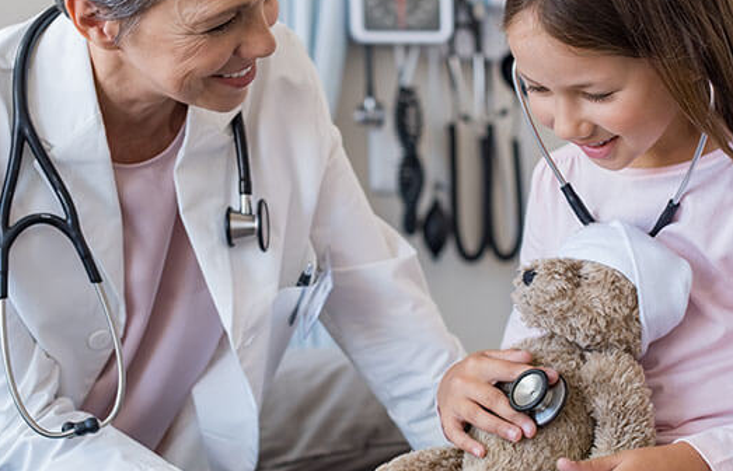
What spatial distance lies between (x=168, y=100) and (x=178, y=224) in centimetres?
17

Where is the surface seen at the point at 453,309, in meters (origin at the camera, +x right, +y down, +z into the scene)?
(0.21, 0.17, 2.38)

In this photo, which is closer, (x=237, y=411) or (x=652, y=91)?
(x=652, y=91)

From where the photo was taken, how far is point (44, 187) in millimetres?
1197

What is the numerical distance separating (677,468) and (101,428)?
25.5 inches

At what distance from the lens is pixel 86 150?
1210 mm

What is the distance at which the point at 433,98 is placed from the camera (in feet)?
7.65

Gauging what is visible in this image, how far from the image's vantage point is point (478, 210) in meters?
2.36

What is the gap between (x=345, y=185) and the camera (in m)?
1.43

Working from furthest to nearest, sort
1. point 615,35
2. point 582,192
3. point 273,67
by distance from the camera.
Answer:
point 273,67
point 582,192
point 615,35

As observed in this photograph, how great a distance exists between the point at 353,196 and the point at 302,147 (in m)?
0.11

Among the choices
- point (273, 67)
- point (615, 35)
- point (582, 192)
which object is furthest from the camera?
point (273, 67)

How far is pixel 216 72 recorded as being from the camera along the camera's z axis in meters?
1.14

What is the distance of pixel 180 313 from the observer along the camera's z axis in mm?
1366

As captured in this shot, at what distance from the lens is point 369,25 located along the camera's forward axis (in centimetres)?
220

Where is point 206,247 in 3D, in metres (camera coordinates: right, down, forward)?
(-0.20, 0.01, 1.28)

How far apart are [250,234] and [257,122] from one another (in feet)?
0.56

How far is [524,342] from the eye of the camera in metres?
1.07

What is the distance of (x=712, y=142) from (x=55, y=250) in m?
0.76

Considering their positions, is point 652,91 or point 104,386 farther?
point 104,386

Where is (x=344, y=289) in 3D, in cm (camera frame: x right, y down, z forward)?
(-3, 8, 145)

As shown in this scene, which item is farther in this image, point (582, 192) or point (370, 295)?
point (370, 295)

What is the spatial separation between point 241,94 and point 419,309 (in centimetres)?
42
